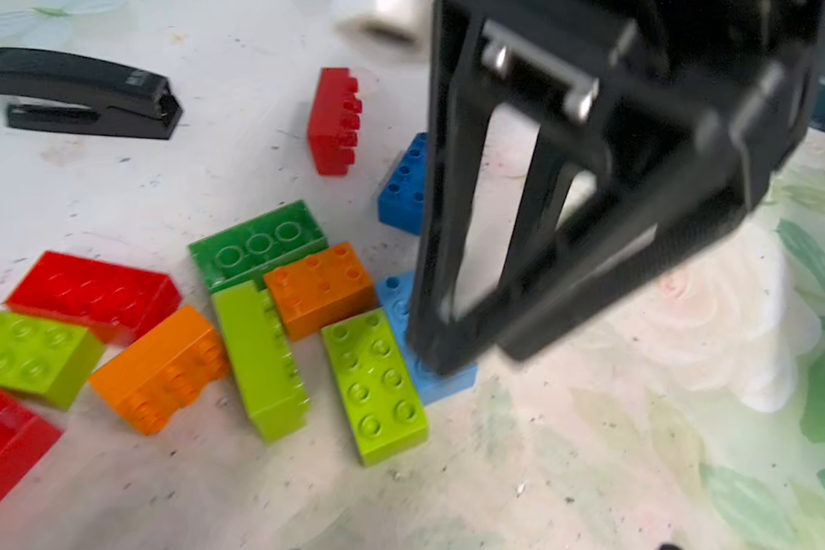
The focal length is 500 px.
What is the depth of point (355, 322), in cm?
24.3
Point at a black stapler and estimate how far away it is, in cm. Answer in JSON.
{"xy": [117, 101], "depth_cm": 30.8}
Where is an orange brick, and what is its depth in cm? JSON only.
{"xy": [156, 377], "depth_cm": 21.3}
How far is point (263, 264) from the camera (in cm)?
25.3
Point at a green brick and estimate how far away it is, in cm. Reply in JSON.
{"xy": [384, 411], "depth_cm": 22.4}
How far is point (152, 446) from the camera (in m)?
0.23
